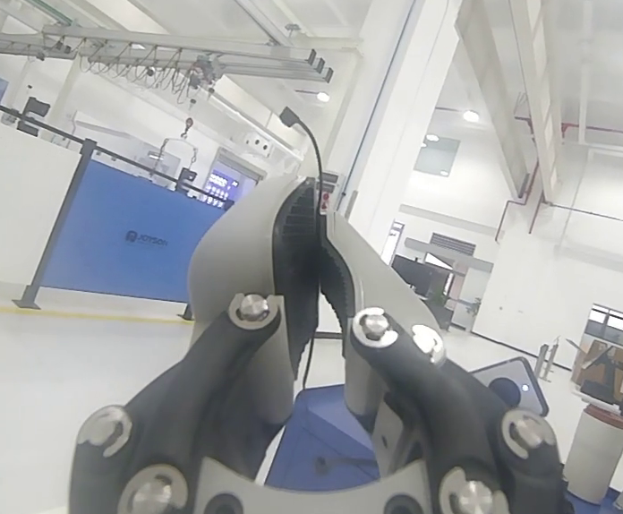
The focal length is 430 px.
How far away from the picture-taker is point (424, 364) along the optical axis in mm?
84

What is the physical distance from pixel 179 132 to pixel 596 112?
6504mm

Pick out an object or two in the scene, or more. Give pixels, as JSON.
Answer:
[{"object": "thin black zip tie", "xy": [314, 145]}]

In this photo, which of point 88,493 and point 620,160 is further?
point 620,160

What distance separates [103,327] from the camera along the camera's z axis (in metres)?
3.043

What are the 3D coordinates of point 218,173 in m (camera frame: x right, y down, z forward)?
(-1.173, -1.060, 5.377)

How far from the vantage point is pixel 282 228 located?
106 mm

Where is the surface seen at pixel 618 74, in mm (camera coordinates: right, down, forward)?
(4431, -2599, 5717)

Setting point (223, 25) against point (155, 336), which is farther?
point (223, 25)

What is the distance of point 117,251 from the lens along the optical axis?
10.616ft

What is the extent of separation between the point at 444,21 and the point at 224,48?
2.572 m

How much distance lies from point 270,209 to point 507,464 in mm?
72

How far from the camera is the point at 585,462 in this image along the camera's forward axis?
2.368 ft

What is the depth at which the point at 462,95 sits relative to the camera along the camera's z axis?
6.580 m

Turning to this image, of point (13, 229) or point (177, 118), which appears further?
point (177, 118)

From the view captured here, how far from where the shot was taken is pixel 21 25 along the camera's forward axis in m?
4.824

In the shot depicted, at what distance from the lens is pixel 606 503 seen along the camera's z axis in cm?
73.5

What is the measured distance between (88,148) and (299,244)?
3.202 meters
